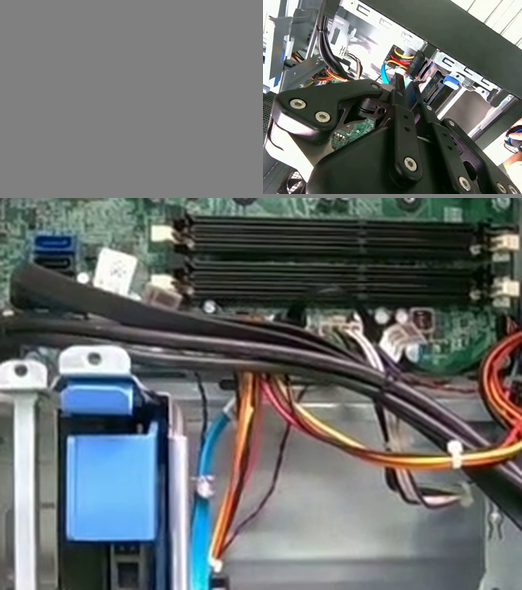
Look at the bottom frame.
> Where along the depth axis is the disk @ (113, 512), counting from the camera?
17.6 cm.
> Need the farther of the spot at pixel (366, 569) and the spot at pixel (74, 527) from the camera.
The spot at pixel (366, 569).
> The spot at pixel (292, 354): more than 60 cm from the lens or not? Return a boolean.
False
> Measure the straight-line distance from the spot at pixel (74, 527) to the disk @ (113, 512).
1.0 cm.
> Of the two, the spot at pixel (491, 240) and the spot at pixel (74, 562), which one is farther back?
The spot at pixel (491, 240).
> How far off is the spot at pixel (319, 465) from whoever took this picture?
34.0 cm.
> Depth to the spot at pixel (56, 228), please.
32.2 cm.
